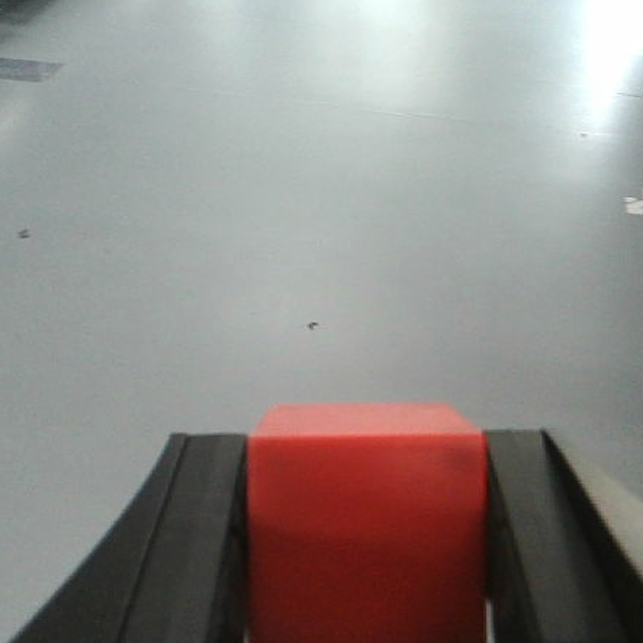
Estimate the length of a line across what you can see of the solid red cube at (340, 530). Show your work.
Real span ≈ 3.4 cm
Edges: (248, 530), (484, 530)
Span in the image = 484 − 248 = 236 px
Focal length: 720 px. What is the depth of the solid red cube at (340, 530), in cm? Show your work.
Depth = focal length × real span / span in the image = 720 × 3.4 / 236 = 10.4 cm
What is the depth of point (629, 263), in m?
1.637
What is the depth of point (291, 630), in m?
0.106
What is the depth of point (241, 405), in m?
1.337
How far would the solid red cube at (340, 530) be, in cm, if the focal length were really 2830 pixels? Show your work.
Depth = focal length × real span / span in the image = 2830 × 3.4 / 236 = 40.8 cm
